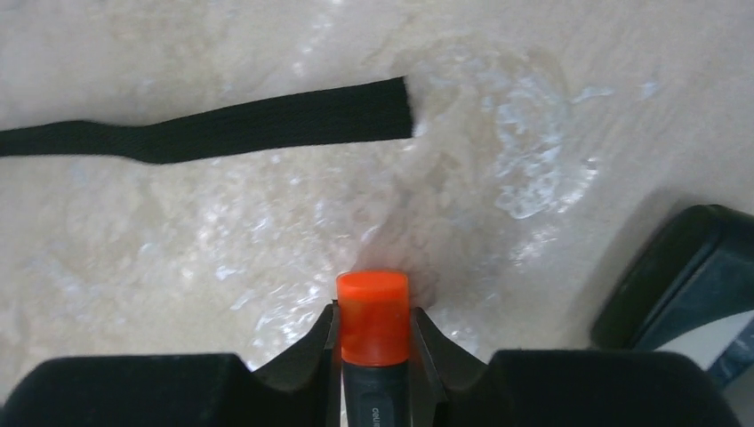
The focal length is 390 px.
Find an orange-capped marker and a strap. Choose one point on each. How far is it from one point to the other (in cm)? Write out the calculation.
Orange-capped marker: at (372, 291), depth: about 13.0 cm
Strap: at (356, 113), depth: about 13.6 cm
Gap across the image: about 6.2 cm
Depth gap = 13.6 - 13.0 = 0.6 cm
Total distance = sqrt(gap across the image^2 + depth gap^2) = sqrt(6.2^2 + 0.6^2) = 6.2 cm
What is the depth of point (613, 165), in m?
0.133
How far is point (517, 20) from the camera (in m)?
0.126
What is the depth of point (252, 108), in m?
0.136
